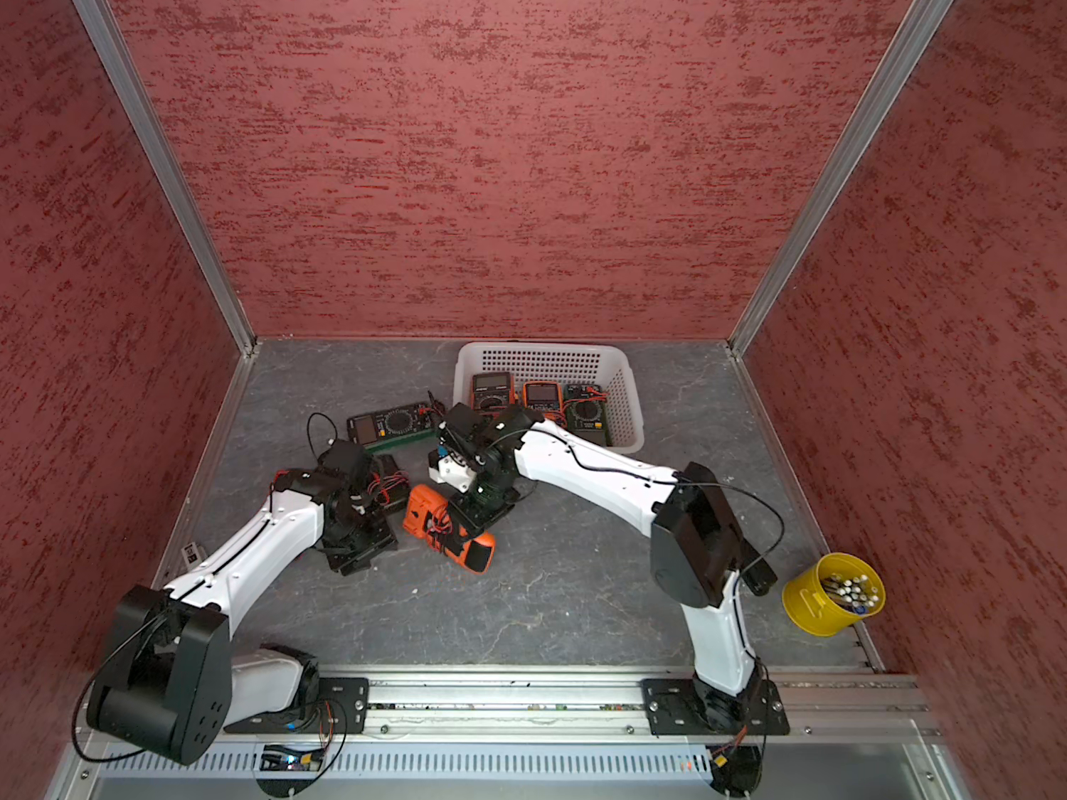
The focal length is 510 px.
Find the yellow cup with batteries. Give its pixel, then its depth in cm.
(829, 597), 74.9 cm
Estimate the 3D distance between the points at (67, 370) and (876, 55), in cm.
129.6
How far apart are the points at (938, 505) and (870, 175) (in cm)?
54.5
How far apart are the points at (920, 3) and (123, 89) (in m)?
1.199
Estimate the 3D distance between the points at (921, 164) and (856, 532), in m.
0.600
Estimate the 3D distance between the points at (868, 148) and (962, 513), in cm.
60.4
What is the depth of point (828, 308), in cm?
97.8
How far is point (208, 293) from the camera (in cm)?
111.6
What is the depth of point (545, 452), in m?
0.595
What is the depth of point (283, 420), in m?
1.084
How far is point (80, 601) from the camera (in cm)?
74.7
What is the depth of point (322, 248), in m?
1.074
